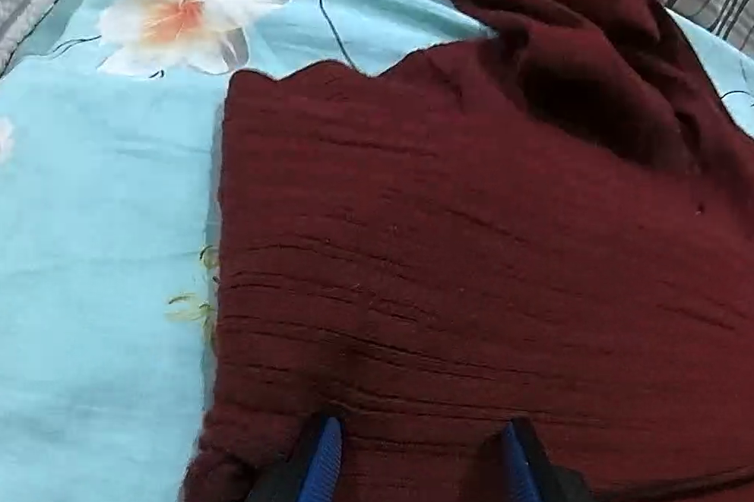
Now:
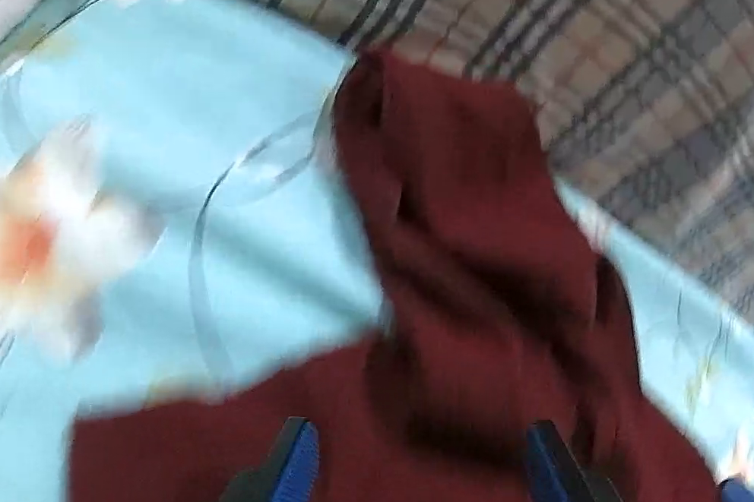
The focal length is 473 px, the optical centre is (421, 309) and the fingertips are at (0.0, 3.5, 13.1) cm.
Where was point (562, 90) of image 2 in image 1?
out of view
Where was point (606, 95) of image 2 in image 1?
out of view
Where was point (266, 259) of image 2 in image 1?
[380, 8]
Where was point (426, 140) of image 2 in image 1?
out of view
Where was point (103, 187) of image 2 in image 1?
out of view
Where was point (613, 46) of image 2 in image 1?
out of view
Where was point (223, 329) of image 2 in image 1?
[356, 41]
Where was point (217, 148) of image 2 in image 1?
out of view
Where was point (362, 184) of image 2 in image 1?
out of view
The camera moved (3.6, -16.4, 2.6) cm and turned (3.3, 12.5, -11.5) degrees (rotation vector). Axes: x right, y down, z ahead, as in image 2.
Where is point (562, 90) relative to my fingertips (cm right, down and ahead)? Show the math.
Same point in image 1: out of view, so can't triangulate
Depth by eye ≈ 29.0 cm
Right of the camera ≈ 9.7 cm
Down from the camera ≈ -15.1 cm
Offset = (right, down, depth) − fingertips = (9.7, -15.1, 29.0) − (0.0, 3.5, 13.1) = (9.7, -18.6, 15.9) cm
Is that point where the fingertips would close? no
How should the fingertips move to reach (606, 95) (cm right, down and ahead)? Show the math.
Same point in image 1: out of view, so can't triangulate
Depth by eye ≈ 28.2 cm
Right of the camera ≈ 12.7 cm
Down from the camera ≈ -14.7 cm
Offset = (right, down, depth) − fingertips = (12.7, -14.7, 28.2) − (0.0, 3.5, 13.1) = (12.7, -18.2, 15.1) cm
Is that point where the fingertips would close? no
